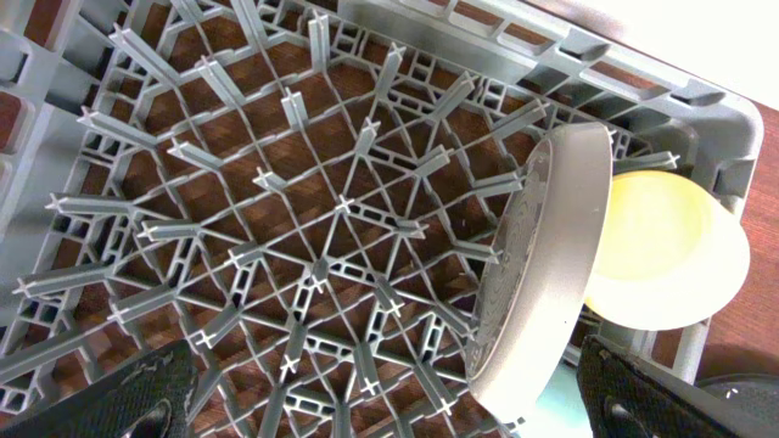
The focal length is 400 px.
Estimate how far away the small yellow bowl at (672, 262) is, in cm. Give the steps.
Actual size ≈ 10.3 cm
Edge pixels: (655, 329), (691, 181)
Apparent size = √((691 - 655)² + (329 - 181)²) = 152 px
Distance from the camera = focal length × actual size / apparent size = 400 × 10.3 / 152 = 27.1 cm
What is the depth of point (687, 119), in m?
0.315
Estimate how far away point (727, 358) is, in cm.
39.3
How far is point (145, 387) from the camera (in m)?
0.076
